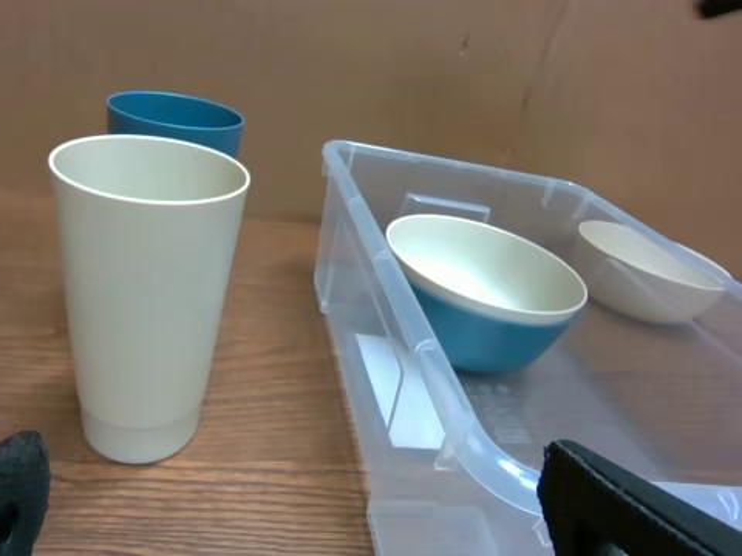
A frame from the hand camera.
Question: As seen from the camera, a string stretched from the cream tumbler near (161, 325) to the gripper would run in which direction, left or right?
Answer: right

Question: If you cut the picture in two and binned the half with the cream tumbler, which half, right or left, did you bin?
Answer: left

Question: Suppose the white bowl near (653, 286) moved straight down the image without any sideways drift. Would it end up in the right half of the frame?
Answer: yes

